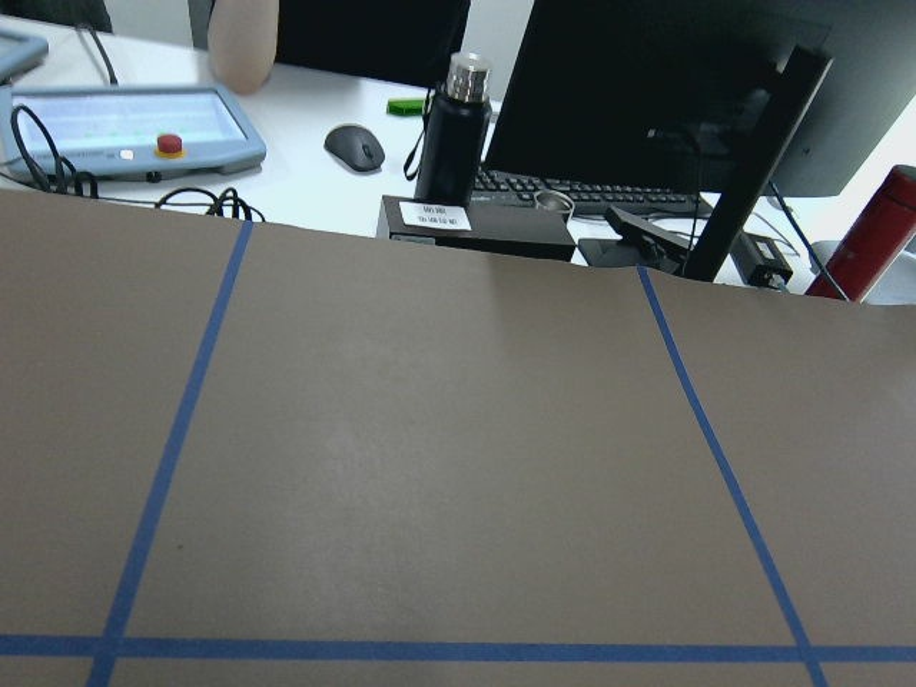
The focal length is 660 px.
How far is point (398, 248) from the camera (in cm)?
63.4
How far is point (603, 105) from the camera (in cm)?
69.7
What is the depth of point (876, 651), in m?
0.420
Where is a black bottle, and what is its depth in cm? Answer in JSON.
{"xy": [460, 110], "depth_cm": 72.6}
